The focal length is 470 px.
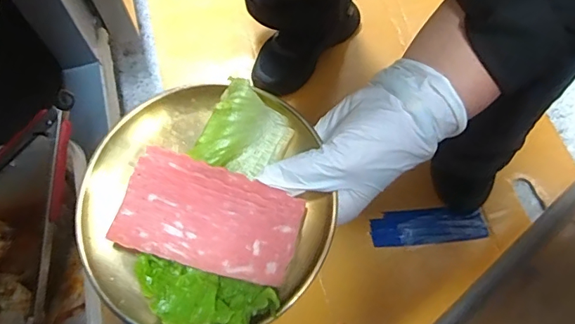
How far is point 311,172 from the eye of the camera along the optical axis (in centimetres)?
28.7

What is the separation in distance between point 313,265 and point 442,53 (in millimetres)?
154

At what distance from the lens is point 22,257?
0.529 metres

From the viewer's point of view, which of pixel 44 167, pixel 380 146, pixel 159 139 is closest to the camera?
pixel 380 146

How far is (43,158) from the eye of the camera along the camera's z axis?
565 mm

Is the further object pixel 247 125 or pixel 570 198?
pixel 570 198

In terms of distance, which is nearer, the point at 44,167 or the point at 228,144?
the point at 228,144

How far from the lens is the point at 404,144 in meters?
0.288

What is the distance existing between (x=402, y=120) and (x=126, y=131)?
185mm

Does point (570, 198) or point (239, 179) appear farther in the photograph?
point (570, 198)

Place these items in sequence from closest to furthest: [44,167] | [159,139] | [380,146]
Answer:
[380,146]
[159,139]
[44,167]

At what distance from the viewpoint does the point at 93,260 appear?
11.80 inches

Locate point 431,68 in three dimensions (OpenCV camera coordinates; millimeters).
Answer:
(90, -58, 294)

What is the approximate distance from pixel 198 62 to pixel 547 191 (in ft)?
2.005

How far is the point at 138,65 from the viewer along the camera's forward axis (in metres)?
0.855

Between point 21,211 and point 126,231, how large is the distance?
0.349m

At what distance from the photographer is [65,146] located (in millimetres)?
465

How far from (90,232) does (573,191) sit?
0.552 metres

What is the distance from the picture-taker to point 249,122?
30.6 centimetres

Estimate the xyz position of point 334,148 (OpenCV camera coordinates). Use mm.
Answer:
(28, -8, 282)

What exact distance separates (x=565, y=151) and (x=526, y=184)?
86 mm

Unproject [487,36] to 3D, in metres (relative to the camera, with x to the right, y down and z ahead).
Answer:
(0.121, -0.076, 0.284)

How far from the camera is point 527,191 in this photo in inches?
28.87
